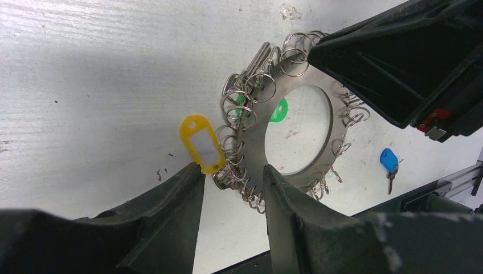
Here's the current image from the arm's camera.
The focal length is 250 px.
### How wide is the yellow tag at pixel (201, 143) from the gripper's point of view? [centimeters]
2.3 cm

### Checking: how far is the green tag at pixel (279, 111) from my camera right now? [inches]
8.3 in

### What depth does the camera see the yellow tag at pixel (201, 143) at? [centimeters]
18.0 cm

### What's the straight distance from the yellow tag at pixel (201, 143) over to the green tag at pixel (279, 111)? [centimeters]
7.3 cm

